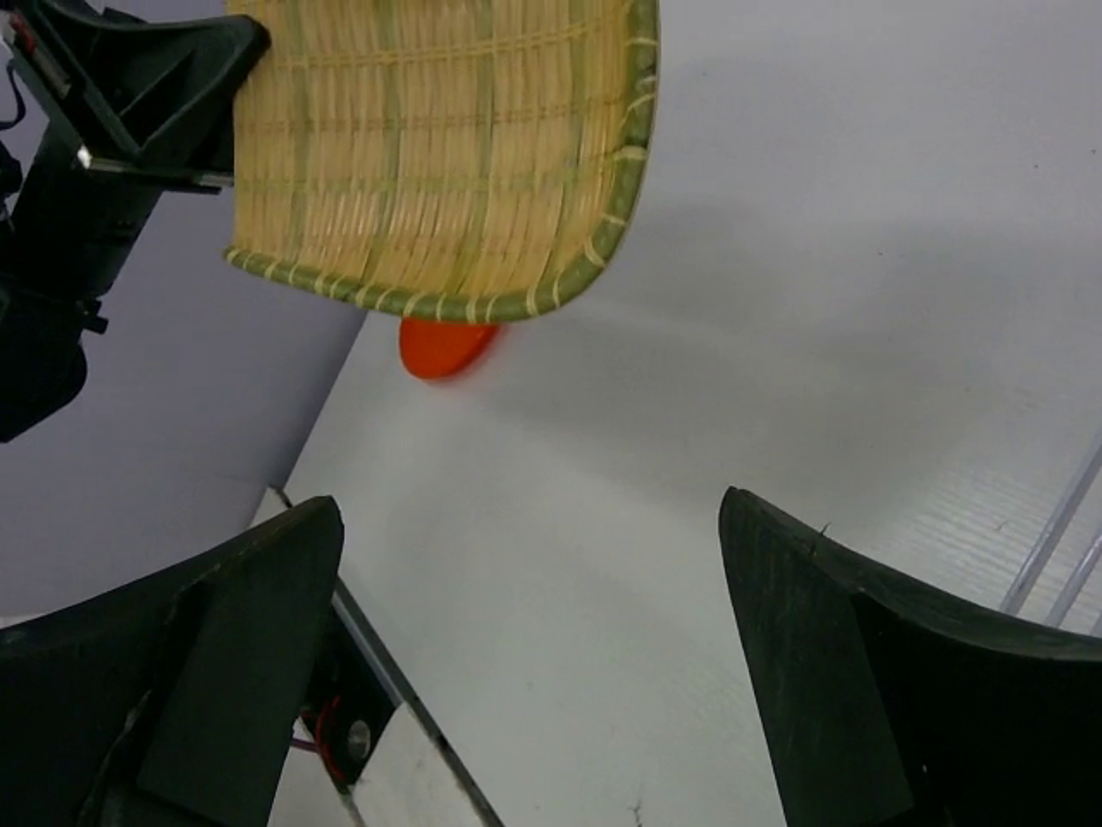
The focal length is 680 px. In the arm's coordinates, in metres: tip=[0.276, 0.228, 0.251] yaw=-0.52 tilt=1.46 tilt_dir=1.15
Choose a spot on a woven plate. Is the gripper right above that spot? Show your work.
Woven plate: pixel (446, 157)
Going straight down, the gripper lands at: (899, 658)
Offset right in the picture ≈ -0.056 m
Offset up in the picture ≈ 0.172 m
Picture right, in the arm's axes = (cos(yaw), sin(yaw)) = (cos(-0.52), sin(-0.52)) = (0.868, -0.497)
Picture up, in the arm's axes = (-sin(yaw), cos(yaw)) = (0.497, 0.868)
Move = offset right × picture right + offset up × picture up = -0.056 × (0.868, -0.497) + 0.172 × (0.497, 0.868) = (0.037, 0.177) m
New position = tip + move = (0.276, 0.228) + (0.037, 0.177) = (0.313, 0.405) m
Distance to move = √(0.037² + 0.177²) = 0.181 m
Lined up (within 0.02 m)? 0.181 ≥ 0.02, so no
